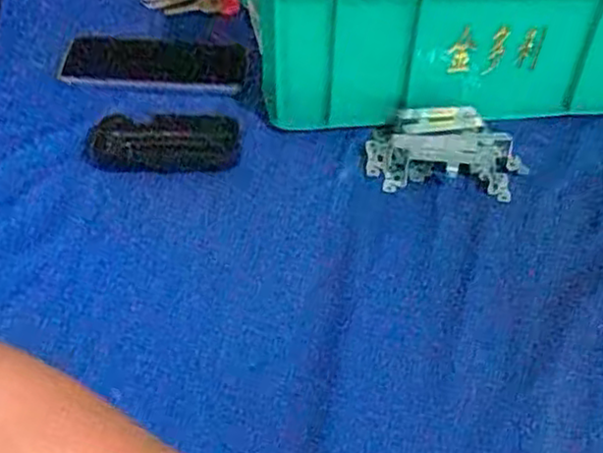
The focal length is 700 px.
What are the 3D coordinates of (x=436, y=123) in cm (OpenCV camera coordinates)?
(11.4, -8.5, 59.2)

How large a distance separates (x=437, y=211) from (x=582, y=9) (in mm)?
205

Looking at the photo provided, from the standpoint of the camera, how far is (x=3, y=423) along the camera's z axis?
1.088ft

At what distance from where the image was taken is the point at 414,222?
22.61 inches

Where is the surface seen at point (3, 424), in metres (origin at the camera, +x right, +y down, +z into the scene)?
(-0.138, 0.093, 0.331)

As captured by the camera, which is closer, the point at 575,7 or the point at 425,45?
the point at 575,7

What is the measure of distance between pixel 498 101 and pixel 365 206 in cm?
17.1

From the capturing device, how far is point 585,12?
58.6cm

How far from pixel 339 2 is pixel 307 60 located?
60 millimetres

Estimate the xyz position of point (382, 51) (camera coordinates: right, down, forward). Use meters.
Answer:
(0.069, -0.142, 0.597)

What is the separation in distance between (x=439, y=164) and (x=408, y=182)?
30 millimetres

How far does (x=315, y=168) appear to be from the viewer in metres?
0.602

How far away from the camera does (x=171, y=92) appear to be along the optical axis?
25.91 inches

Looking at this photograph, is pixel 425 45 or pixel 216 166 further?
pixel 425 45

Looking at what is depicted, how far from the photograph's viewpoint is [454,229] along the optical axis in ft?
1.862

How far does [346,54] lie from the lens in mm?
589

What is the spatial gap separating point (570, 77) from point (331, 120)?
21.7cm

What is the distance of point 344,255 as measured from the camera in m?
0.580

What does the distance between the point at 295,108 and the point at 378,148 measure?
82mm

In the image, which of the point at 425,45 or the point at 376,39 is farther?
the point at 425,45

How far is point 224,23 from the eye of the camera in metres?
0.796
